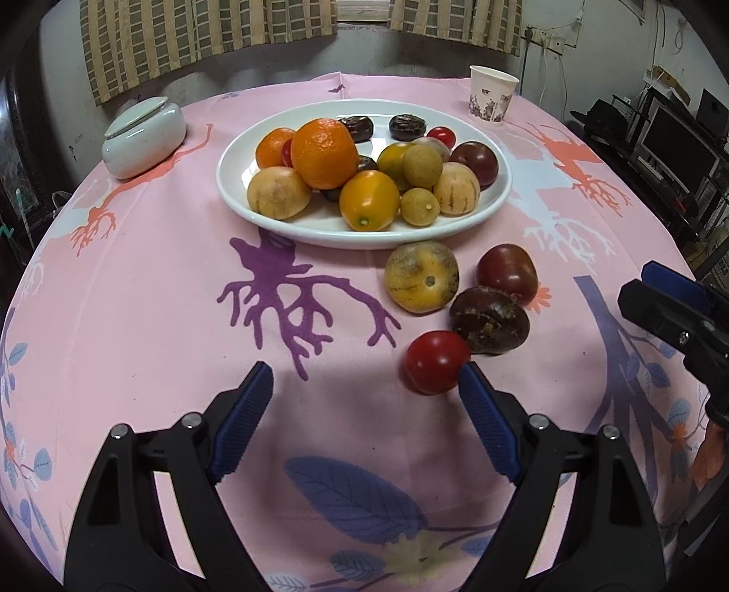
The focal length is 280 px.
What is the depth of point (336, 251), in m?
0.180
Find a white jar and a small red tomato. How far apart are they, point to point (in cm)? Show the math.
White jar: at (150, 130), depth ≈ 23.5 cm
Small red tomato: at (433, 360), depth ≈ 12.0 cm
Difference across the image ≈ 38.5 cm
Depth difference = 23.5 - 12.0 = 11.5 cm
Straight-line distance = √(difference across the image² + depth difference²) = √(38.5² + 11.5²) = 40.2 cm
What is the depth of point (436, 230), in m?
0.147
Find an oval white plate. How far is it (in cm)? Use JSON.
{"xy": [236, 169], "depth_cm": 21.0}
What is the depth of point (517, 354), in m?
0.142
